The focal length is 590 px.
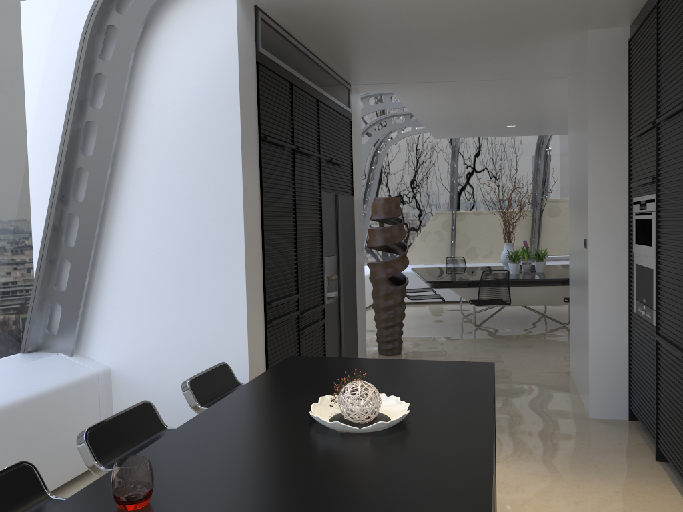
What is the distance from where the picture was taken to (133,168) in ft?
12.2

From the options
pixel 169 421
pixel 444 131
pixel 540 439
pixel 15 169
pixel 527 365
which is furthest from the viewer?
pixel 444 131

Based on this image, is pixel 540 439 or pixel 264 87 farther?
pixel 540 439

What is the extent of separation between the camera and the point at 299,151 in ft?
14.6

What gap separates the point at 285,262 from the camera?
13.6ft

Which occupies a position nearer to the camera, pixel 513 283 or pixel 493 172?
pixel 513 283

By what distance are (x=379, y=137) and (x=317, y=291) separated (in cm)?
511

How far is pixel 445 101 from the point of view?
22.1ft

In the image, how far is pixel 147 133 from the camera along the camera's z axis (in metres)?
3.67

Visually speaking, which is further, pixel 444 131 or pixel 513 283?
pixel 444 131

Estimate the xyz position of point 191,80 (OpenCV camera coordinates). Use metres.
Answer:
(-0.90, -1.06, 3.56)

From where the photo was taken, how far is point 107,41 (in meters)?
3.71

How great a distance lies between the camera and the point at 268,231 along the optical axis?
3.87 metres

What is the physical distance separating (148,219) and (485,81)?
12.1 feet

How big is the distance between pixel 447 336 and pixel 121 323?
16.5ft

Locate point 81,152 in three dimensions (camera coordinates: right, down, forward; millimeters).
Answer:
(-1633, -650, 3709)

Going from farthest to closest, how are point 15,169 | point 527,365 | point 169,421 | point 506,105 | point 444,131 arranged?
point 444,131
point 506,105
point 527,365
point 169,421
point 15,169

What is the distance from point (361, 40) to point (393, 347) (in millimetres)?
3584

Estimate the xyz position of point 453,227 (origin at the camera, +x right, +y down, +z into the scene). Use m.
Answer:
(2.12, -0.55, 11.15)

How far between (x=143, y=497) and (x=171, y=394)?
244cm

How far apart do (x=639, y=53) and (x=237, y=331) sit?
321 centimetres

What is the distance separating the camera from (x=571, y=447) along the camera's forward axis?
155 inches

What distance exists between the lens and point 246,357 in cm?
356
